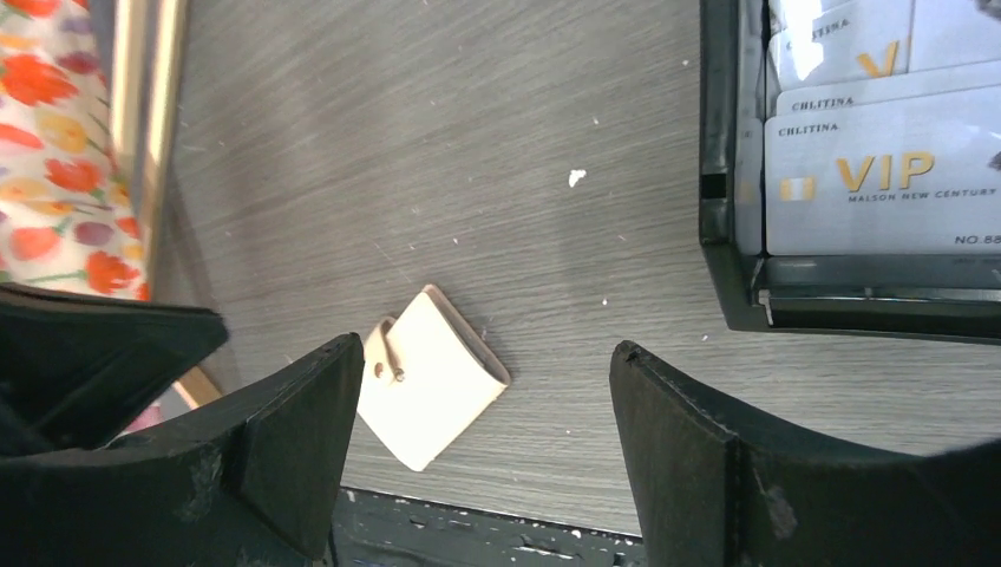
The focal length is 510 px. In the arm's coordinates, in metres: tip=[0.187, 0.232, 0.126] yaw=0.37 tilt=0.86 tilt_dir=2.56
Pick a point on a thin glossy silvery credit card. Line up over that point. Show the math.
Thin glossy silvery credit card: at (884, 168)
Going straight down, the gripper lands at: (625, 285)
Error right in the image ≈ 0.095 m
Error up in the image ≈ 0.053 m
Image right, in the arm's axes = (cos(yaw), sin(yaw)) = (cos(0.37), sin(0.37)) = (0.932, 0.362)
Image up, in the arm's axes = (-sin(yaw), cos(yaw)) = (-0.362, 0.932)
Move = error right × image right + error up × image up = 0.095 × (0.932, 0.362) + 0.053 × (-0.362, 0.932) = (0.069, 0.084) m
New position = tip + move = (0.187, 0.232) + (0.069, 0.084) = (0.256, 0.316) m
Length of the move = √(0.069² + 0.084²) = 0.109 m
Lined up before the move (within 0.02 m)? 0.109 ≥ 0.02, so no
